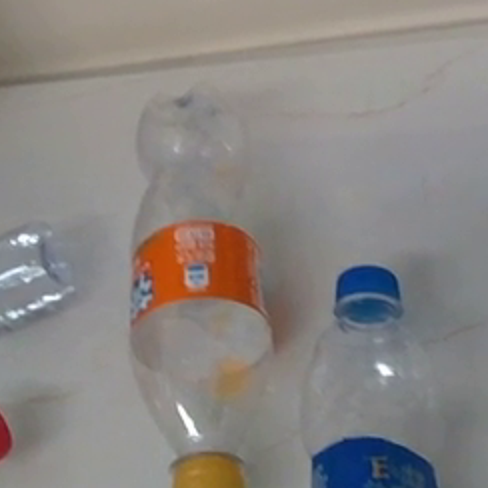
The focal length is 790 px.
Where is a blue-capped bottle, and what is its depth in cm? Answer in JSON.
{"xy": [373, 431], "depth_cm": 29.4}
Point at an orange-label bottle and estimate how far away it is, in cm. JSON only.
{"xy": [191, 261], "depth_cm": 38.2}
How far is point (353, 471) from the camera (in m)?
0.283
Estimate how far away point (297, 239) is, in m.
0.457
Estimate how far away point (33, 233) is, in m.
0.479
